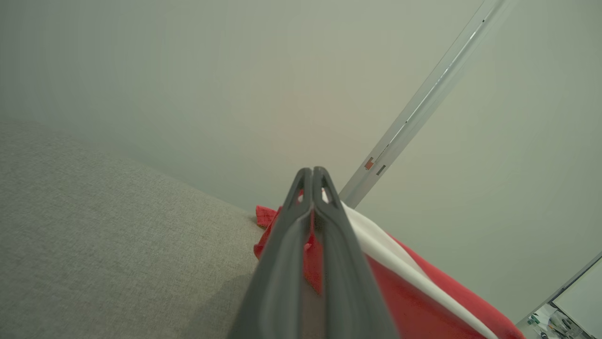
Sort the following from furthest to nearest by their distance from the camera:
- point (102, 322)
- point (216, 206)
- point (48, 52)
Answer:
1. point (48, 52)
2. point (216, 206)
3. point (102, 322)

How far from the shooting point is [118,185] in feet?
0.835

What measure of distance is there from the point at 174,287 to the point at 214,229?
94 millimetres

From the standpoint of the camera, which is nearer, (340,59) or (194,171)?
(340,59)

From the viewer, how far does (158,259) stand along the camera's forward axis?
0.670 feet

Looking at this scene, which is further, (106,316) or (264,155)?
(264,155)

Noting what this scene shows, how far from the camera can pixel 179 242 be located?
233 mm

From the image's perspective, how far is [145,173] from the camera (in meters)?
0.302

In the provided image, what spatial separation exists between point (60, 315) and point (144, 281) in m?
0.054

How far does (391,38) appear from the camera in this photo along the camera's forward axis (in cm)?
44.7

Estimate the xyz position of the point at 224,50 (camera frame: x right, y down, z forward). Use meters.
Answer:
(-0.143, -0.212, 0.426)

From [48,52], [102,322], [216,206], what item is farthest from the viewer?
[48,52]

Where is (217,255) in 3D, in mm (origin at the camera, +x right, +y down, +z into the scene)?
(-90, 101, 247)

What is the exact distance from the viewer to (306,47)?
1.433 ft

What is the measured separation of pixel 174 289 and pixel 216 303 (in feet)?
0.124

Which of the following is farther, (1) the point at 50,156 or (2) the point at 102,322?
(1) the point at 50,156

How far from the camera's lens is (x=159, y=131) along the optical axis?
478 mm

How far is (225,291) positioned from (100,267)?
10.3 centimetres

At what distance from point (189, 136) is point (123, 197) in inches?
10.59

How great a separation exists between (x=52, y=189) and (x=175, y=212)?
0.112m

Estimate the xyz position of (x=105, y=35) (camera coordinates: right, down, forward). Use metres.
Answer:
(-0.356, -0.232, 0.397)

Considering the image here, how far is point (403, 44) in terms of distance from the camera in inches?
18.07

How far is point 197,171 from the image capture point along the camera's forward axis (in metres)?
0.521
